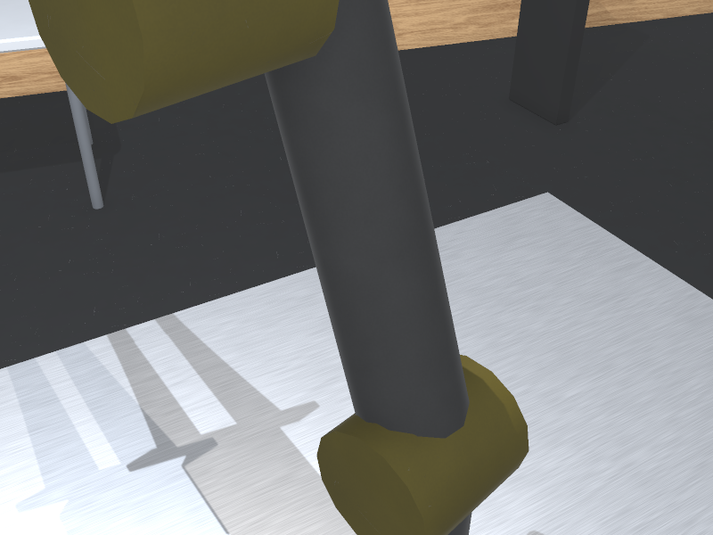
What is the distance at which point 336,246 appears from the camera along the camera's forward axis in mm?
284

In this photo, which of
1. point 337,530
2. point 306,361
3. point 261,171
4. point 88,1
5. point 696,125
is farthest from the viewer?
point 696,125

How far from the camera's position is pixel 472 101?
2.605 m

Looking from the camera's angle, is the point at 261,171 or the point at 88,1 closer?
the point at 88,1

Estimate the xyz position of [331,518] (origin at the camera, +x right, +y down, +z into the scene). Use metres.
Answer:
(-0.016, 0.158, 0.494)

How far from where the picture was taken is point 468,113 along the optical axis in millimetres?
2524

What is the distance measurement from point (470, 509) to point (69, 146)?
223.2 centimetres

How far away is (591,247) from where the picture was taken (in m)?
0.745

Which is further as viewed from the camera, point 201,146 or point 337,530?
point 201,146

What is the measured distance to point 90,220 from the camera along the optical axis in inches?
78.15

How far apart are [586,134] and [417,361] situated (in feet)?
7.417

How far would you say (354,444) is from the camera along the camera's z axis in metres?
0.312

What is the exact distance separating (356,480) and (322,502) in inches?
7.62

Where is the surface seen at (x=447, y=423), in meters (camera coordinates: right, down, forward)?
(0.036, 0.062, 0.313)

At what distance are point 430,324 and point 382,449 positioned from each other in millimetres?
52

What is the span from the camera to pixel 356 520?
0.338m

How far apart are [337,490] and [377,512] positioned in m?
0.025

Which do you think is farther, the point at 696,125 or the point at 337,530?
the point at 696,125

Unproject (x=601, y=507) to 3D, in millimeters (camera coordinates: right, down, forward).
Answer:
(157, 154, 502)

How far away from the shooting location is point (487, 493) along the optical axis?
1.094 feet

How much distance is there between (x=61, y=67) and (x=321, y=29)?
78mm

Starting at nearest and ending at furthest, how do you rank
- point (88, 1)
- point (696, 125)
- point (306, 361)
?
point (88, 1)
point (306, 361)
point (696, 125)

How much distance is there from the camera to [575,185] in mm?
2145
